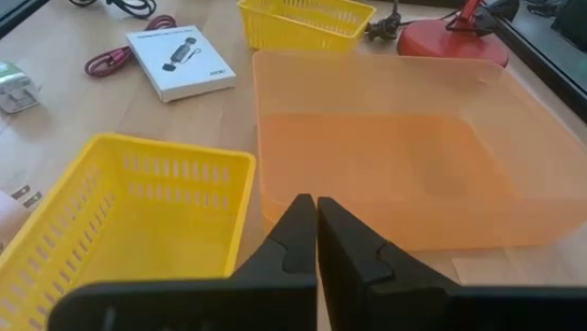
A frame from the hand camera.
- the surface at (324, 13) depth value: 0.49m
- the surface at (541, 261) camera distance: 0.27m
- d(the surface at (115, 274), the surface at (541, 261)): 0.31m
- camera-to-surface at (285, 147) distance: 0.33m
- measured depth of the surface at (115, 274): 0.22m
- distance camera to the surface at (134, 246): 0.24m
